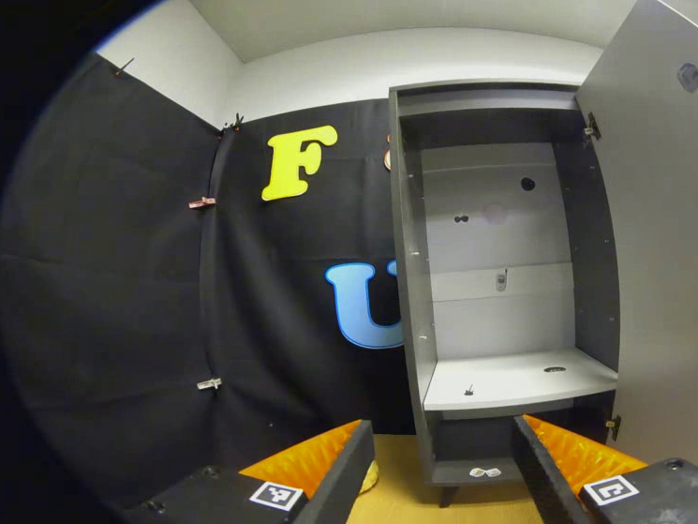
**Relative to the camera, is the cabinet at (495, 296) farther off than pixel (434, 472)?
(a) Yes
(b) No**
(a)

